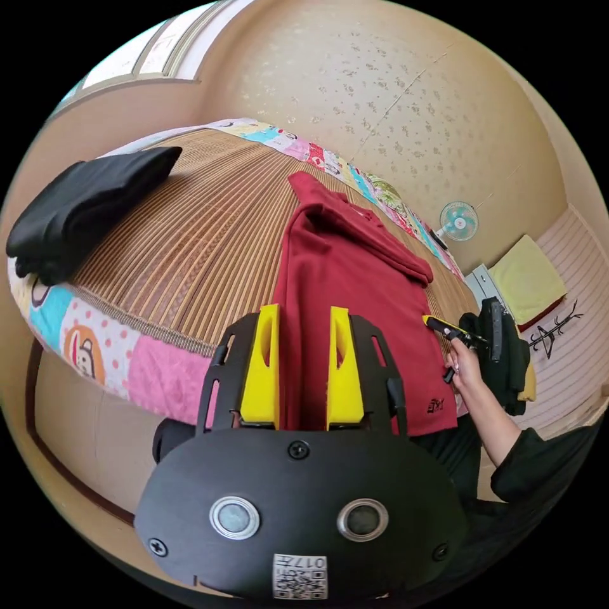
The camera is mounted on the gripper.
Seen from the camera, the surface at (x=207, y=320) lies at a depth of 0.183 m.
The depth of the surface at (x=424, y=322) is 0.392 m.
Between the surface at (x=416, y=189) and the surface at (x=419, y=240), the one that lies farther from the camera is the surface at (x=416, y=189).
The camera is separated from the surface at (x=195, y=226) by 0.238 m.
The surface at (x=195, y=226) and the surface at (x=207, y=320) sit about 0.170 m from each other.
The camera's distance to the surface at (x=176, y=405) comes out to 0.137 m.
